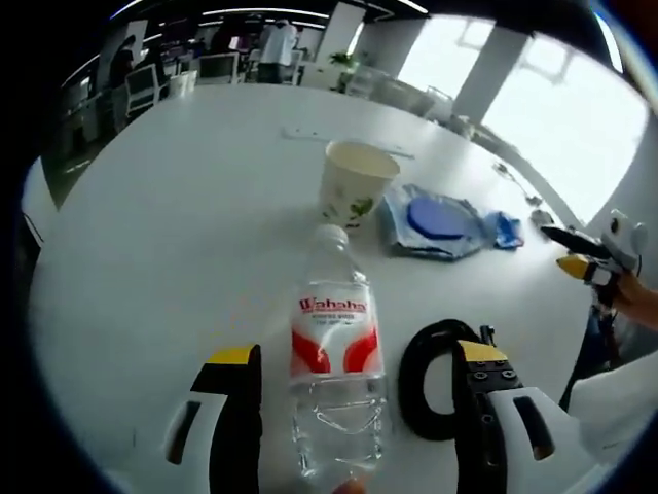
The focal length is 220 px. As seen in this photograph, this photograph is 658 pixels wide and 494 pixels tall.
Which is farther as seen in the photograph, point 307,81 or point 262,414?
point 307,81

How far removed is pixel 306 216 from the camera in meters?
0.228

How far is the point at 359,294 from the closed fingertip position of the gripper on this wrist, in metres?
0.028

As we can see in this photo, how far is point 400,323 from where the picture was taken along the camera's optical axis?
0.182 metres

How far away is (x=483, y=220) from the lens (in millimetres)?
318

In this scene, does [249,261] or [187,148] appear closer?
[249,261]

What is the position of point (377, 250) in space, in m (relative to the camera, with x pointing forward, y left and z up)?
(0.228, -0.029, 0.004)

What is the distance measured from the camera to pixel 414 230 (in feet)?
0.848

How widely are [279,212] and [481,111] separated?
9.633 ft

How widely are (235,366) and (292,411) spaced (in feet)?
0.211

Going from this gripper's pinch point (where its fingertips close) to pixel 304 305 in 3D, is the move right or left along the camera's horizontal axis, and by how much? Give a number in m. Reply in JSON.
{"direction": "left", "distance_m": 0.022}

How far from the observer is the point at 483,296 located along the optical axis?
0.784 feet

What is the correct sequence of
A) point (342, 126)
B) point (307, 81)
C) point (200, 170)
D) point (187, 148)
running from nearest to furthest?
1. point (200, 170)
2. point (187, 148)
3. point (342, 126)
4. point (307, 81)

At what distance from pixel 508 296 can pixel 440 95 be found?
2.248m

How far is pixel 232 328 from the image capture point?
0.135m

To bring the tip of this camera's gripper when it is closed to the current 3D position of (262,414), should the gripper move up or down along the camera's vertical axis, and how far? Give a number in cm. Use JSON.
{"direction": "down", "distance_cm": 5.4}

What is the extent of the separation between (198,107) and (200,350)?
58.0 centimetres

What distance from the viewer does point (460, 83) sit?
7.040ft

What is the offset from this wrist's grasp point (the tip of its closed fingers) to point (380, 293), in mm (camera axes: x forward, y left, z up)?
(71, -30, 14)

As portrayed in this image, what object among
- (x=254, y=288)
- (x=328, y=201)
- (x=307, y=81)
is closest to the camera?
(x=254, y=288)

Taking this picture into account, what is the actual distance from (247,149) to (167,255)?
0.691 feet

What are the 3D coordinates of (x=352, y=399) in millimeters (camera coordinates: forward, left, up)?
(87, -1, -69)

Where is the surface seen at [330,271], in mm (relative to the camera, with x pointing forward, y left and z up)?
(137, 13, -11)

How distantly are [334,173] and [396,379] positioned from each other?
6.69 inches

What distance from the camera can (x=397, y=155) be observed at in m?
0.425

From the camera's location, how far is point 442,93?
5.339ft
